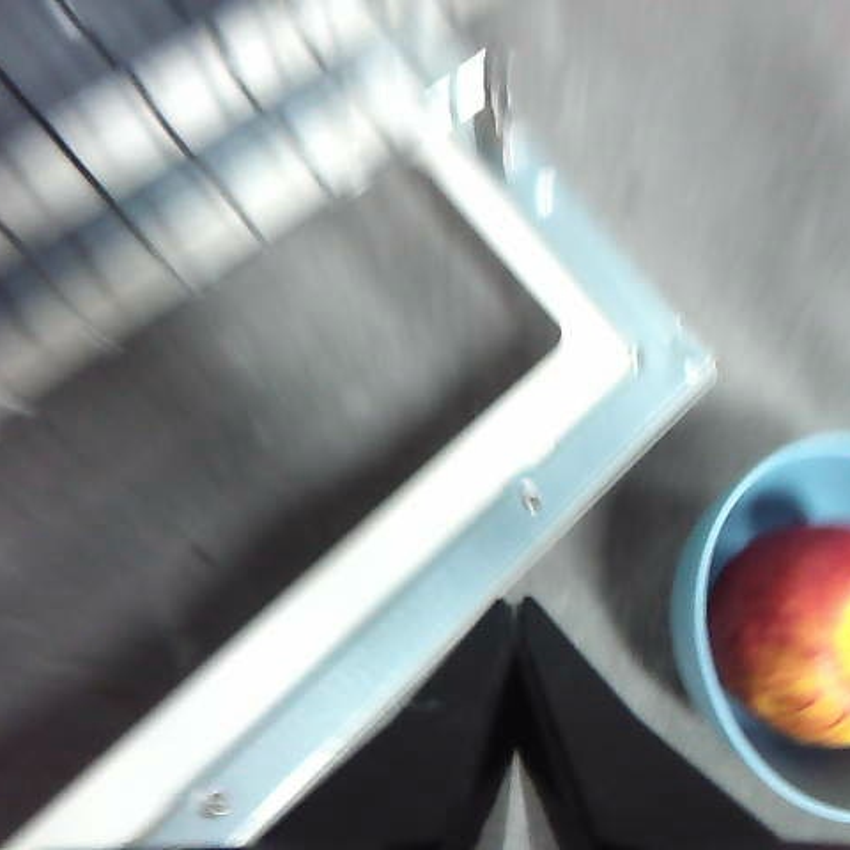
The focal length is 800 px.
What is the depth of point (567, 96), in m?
0.332
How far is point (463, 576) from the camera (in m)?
0.238
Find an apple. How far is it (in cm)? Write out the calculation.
Pixel: (827, 615)
Edge pixels: (829, 526), (829, 746)
Span in the image = 746 - 526 = 220 px
Actual span: about 7.0 cm
Depth = focal length * actual span / span in the image = 800 * 7.0 / 220 = 25.5 cm
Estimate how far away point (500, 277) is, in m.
0.309
